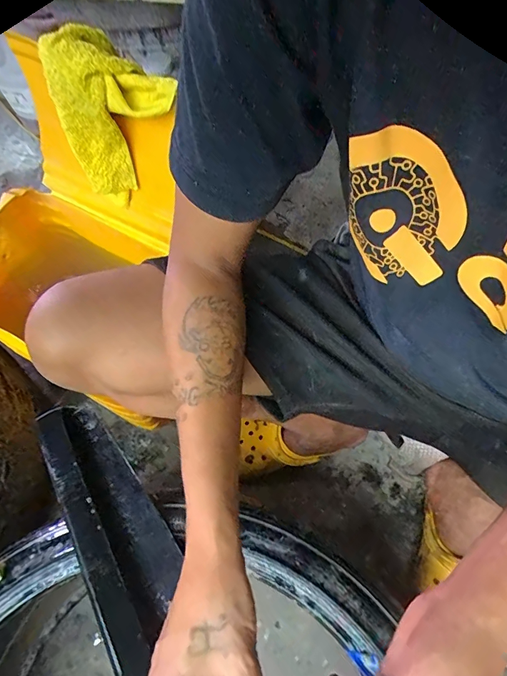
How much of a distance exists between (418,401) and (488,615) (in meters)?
0.202

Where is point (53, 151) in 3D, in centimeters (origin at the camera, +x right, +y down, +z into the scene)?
(-32.8, -30.6, 67.7)

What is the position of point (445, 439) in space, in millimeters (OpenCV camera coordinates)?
(202, 106, 434)

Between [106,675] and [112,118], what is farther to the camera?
[106,675]

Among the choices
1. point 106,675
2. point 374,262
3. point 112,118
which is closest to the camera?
point 374,262

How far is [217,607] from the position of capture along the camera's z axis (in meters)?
0.269

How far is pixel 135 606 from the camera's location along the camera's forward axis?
0.389 meters

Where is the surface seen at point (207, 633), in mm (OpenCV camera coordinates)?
(-30, 190, 265)

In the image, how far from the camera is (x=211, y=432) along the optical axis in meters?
0.319

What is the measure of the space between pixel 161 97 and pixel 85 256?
0.415 m

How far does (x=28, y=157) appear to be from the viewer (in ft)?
3.463

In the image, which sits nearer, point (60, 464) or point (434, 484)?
point (60, 464)

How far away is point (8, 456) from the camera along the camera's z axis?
560mm

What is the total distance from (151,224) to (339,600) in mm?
587

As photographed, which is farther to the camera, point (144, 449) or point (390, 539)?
point (144, 449)

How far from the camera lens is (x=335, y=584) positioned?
1.374 feet

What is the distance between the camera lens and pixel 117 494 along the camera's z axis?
441mm

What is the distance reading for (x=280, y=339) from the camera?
43.7cm

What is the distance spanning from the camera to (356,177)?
0.256m

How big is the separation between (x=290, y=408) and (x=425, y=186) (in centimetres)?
25.8

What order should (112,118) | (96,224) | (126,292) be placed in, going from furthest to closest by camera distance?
(96,224) > (112,118) > (126,292)

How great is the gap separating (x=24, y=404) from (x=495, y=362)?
618 mm

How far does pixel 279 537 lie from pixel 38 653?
432 millimetres
